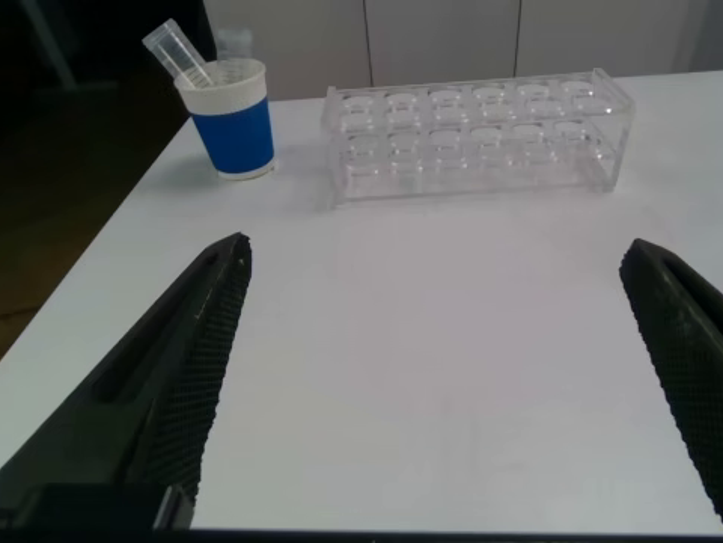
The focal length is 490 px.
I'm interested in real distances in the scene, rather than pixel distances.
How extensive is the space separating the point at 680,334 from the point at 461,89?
35.9 centimetres

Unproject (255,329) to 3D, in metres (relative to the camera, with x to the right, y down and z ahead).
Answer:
(-0.067, 0.037, 0.317)

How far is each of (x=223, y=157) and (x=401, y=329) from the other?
254 mm

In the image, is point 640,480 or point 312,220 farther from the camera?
point 312,220

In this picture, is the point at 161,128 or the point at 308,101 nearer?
the point at 308,101

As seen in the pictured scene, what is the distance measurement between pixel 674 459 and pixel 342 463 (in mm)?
158

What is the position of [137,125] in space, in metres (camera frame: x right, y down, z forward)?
(-1.141, -0.745, 2.553)

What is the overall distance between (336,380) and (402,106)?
0.773ft

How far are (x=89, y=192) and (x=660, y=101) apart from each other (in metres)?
2.18

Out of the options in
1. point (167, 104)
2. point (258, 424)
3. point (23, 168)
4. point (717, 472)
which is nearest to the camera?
point (717, 472)

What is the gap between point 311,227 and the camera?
1.309 feet

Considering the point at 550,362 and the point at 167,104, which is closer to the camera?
the point at 550,362

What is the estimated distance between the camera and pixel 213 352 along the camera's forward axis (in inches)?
3.75

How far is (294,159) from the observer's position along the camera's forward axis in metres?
0.49

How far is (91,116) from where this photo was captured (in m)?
2.71

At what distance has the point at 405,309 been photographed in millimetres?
315

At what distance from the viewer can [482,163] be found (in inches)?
15.65

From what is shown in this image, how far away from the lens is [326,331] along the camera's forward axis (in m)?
0.31

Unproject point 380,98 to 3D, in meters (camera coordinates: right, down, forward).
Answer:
(0.017, -0.146, 0.410)

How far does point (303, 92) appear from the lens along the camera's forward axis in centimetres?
129.5

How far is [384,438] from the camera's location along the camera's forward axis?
248 mm

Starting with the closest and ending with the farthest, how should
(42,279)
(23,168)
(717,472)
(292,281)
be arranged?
(717,472)
(292,281)
(42,279)
(23,168)

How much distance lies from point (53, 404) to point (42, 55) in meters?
3.40
